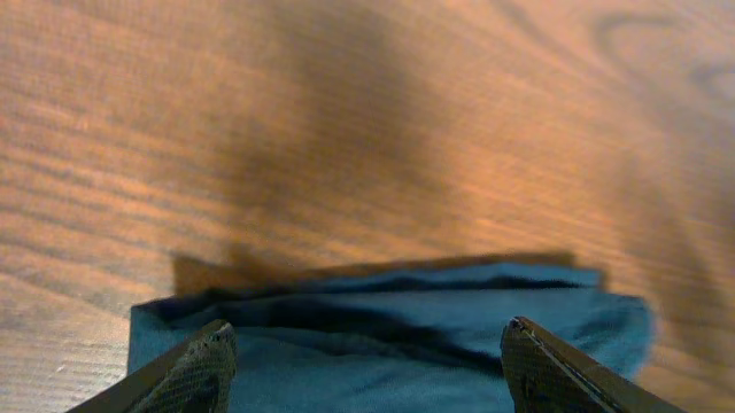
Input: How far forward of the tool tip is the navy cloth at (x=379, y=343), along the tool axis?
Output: 0.069 m.
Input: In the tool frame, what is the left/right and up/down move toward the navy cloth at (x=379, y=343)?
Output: Right 0.005 m, down 0.073 m.
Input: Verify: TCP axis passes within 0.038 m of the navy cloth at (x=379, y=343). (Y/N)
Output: N
